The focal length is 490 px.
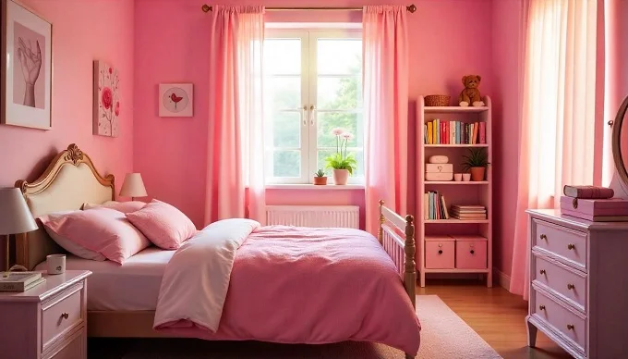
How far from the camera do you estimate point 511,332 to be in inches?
132

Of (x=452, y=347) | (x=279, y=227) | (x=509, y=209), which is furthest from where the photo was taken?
(x=509, y=209)

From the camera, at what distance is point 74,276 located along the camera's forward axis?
8.04 feet

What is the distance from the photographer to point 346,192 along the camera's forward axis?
492 centimetres

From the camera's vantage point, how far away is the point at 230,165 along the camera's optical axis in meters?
4.70

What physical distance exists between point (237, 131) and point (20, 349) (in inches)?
113

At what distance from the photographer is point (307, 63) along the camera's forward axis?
16.3 ft

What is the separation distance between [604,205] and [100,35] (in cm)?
381

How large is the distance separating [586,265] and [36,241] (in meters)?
2.98

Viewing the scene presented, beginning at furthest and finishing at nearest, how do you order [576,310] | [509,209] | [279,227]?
[509,209], [279,227], [576,310]

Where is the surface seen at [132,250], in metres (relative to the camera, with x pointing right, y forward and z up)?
(-1.10, 2.95, -0.43)

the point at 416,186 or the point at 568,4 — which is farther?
the point at 416,186

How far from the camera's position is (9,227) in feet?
7.22

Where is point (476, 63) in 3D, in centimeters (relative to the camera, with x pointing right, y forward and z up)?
(162, 489, 116)

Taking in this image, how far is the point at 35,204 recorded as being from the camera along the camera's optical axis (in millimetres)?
2852

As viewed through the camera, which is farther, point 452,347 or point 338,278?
point 452,347

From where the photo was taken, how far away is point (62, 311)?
2.29 metres

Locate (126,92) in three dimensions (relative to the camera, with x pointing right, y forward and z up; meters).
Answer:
(-1.78, 4.63, 0.82)

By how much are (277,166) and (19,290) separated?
3.09 metres

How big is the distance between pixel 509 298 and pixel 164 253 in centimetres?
290

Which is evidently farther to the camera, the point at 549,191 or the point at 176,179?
the point at 176,179

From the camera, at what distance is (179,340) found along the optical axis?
3.14 metres

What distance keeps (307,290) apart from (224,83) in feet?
8.81
